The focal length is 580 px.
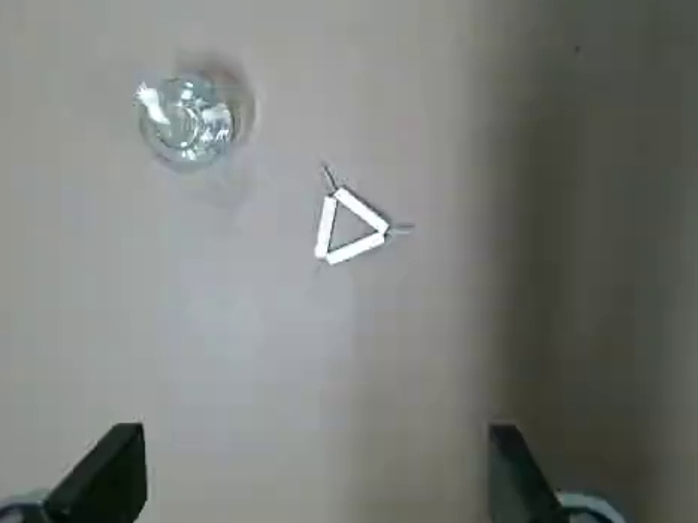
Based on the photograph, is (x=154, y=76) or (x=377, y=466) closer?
(x=154, y=76)

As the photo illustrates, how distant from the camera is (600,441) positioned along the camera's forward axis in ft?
1.860

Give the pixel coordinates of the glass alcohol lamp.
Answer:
[187, 118]

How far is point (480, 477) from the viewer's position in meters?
0.586

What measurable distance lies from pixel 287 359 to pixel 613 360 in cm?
30.9

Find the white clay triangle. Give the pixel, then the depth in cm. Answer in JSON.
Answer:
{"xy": [349, 229], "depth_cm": 53.1}

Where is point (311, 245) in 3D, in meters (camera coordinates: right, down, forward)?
(-0.035, -0.015, 0.538)

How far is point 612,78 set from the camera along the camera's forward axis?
1.585ft

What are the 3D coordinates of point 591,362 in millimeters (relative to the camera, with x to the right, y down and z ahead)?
(228, 95, 547)

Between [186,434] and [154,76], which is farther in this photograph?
[186,434]

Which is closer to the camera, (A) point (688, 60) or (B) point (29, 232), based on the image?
(A) point (688, 60)

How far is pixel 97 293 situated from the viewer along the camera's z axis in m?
0.565

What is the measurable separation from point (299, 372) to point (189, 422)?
0.129 meters

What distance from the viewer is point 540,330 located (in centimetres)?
54.3

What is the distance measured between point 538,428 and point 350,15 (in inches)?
16.63

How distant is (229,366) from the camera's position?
57.4 centimetres

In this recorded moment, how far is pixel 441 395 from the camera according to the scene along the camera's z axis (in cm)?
56.6

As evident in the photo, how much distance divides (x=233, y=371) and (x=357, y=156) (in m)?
0.243

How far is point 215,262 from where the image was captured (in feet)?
1.800
